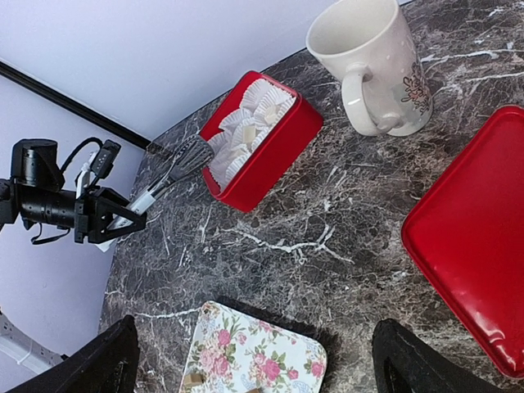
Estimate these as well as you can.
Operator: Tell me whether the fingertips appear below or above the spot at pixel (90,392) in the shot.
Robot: above
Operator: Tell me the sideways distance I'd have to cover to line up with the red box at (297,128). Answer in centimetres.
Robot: 5.4 cm right
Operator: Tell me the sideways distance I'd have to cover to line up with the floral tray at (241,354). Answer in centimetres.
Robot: 1.8 cm left
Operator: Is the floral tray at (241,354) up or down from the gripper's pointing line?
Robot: down
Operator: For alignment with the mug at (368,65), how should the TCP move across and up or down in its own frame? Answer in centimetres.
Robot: 8.8 cm right and 9.8 cm up
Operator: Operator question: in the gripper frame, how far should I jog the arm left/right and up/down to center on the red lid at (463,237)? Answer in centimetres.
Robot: 18.1 cm right and 3.0 cm down
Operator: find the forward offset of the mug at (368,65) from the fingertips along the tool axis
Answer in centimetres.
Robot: 15.5 cm
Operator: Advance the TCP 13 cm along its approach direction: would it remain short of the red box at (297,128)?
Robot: yep
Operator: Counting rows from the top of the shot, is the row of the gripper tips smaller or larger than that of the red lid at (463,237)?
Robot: larger
